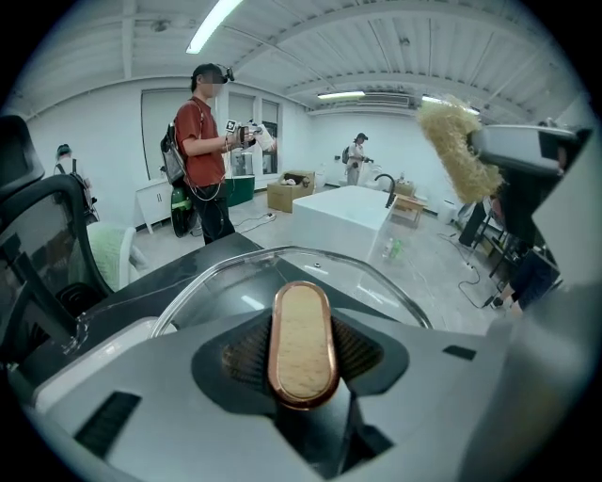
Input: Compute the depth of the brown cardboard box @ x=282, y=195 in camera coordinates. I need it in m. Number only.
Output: 2.32
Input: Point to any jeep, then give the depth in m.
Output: not found
